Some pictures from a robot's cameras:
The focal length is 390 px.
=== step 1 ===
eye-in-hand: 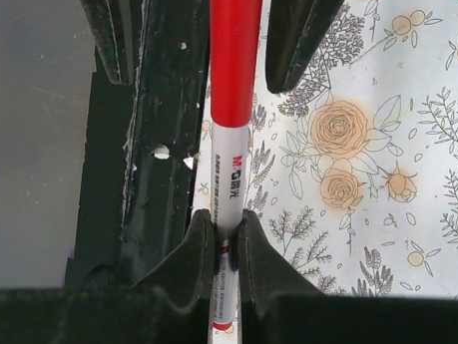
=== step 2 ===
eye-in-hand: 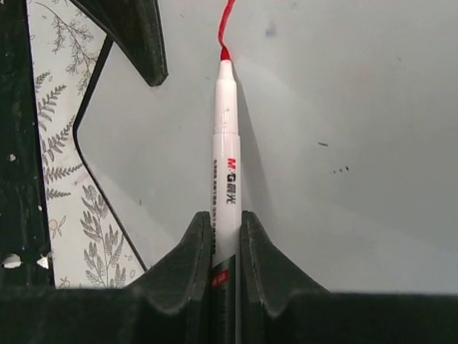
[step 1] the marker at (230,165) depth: 109 mm
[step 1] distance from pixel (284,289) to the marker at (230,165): 43 mm
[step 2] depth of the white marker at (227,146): 129 mm
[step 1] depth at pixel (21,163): 411 mm
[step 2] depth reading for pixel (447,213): 107 mm
